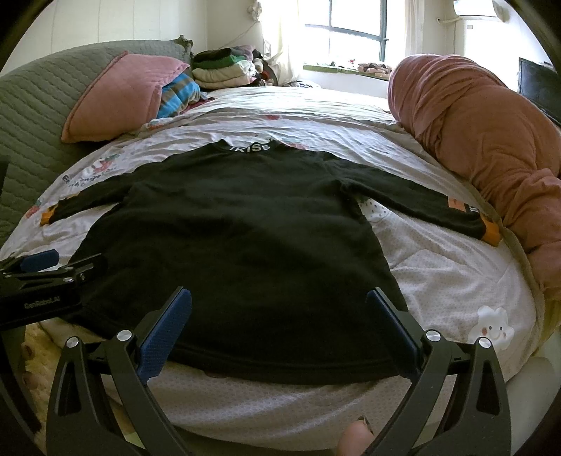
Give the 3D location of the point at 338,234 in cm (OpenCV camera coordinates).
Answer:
(7.3, 0.4, 26.0)

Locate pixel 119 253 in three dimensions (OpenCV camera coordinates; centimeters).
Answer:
(-21.3, 3.0, 22.7)

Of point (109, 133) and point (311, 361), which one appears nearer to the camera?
point (311, 361)

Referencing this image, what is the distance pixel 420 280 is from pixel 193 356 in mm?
239

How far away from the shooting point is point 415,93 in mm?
427

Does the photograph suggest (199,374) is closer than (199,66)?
Yes

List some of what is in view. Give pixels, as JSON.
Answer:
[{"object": "rolled pink blanket", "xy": [473, 123]}]

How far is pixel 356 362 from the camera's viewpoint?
143 mm

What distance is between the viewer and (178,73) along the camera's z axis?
76.1 centimetres

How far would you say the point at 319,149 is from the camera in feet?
1.597

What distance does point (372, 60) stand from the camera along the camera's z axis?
7.116 ft

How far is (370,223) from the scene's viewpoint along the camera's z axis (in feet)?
0.890

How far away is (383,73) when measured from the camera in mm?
2053

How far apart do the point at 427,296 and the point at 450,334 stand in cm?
5.1

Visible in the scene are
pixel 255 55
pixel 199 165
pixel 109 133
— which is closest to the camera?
pixel 199 165

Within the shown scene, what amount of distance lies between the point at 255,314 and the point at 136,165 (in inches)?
19.99

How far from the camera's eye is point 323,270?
21.3 cm

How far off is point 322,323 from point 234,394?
3.81 inches
